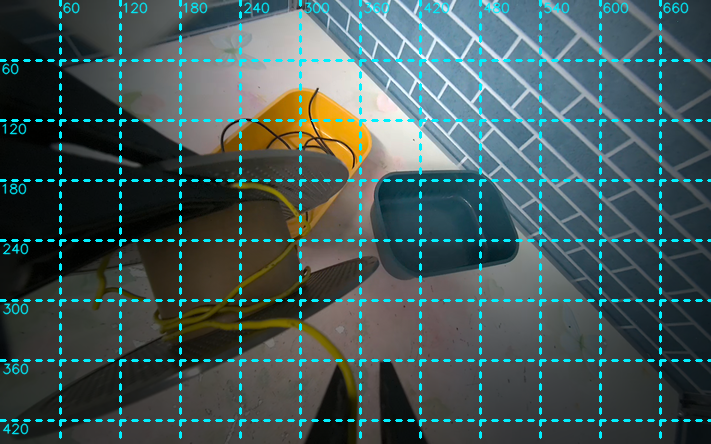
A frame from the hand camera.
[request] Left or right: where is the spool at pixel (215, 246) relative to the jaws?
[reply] left
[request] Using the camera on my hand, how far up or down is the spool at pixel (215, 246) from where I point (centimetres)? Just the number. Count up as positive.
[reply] 2.2
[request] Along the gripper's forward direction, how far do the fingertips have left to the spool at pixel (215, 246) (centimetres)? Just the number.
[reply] 5.3
